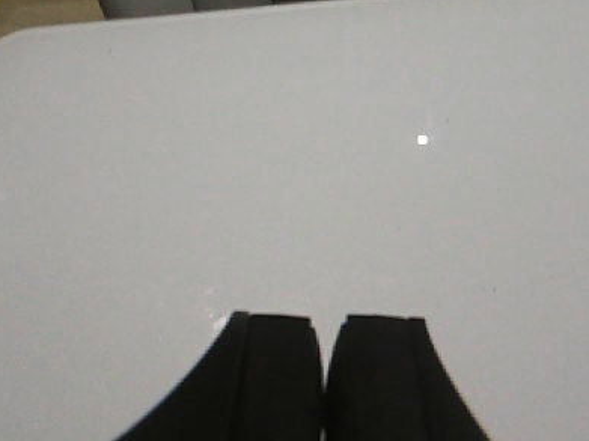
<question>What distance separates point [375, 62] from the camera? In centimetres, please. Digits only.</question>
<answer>73.0</answer>
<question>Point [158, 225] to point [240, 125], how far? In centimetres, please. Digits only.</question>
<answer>13.9</answer>
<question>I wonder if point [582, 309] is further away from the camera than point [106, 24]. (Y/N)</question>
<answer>N</answer>
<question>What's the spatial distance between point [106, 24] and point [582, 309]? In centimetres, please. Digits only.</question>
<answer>60.9</answer>
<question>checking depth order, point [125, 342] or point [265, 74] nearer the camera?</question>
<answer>point [125, 342]</answer>
